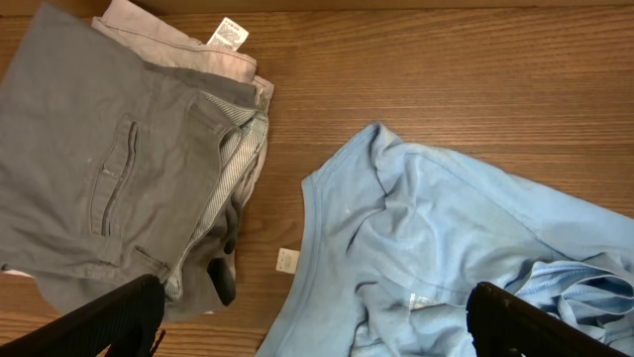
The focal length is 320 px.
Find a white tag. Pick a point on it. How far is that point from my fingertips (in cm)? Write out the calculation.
Where the fingertips would meet: at (314, 293), depth: about 9.5 cm
White tag: at (230, 36), depth: about 39.4 cm
Forward = object depth - fingertip depth = 39.4 - 9.5 = 29.9 cm
Right of the fingertips: about -10.7 cm
Down from the fingertips: about -21.0 cm
Total distance = sqrt(forward^2 + right^2 + down^2) = sqrt(29.9^2 + (-10.7)^2 + (-21.0)^2) = 38.1 cm
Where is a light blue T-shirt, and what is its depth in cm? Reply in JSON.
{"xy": [428, 224], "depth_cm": 35.4}
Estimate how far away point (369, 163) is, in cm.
36.5
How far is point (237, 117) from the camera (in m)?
0.30
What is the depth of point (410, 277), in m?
0.35
